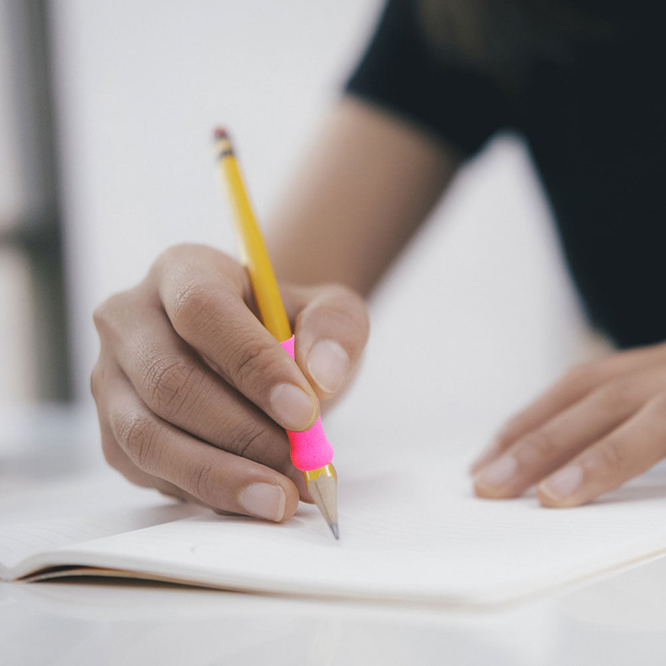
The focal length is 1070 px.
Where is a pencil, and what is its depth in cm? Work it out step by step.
Location: (277, 324)
Opposite edges: (217, 128), (338, 537)
Apparent size = sqrt((338 - 217)^2 + (537 - 128)^2) = 427 px
True size: about 13.6 cm
Distance = focal length * true size / apparent size = 1070 * 13.6 / 427 = 34.1 cm
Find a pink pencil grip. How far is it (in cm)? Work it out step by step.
Location: (307, 440)
Opposite edges: (289, 338), (314, 469)
Apparent size = sqrt((314 - 289)^2 + (469 - 338)^2) = 133 px
True size: about 3.9 cm
Distance = focal length * true size / apparent size = 1070 * 3.9 / 133 = 31.4 cm
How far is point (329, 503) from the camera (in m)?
0.299
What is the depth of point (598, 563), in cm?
26.4
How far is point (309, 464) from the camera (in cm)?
30.7
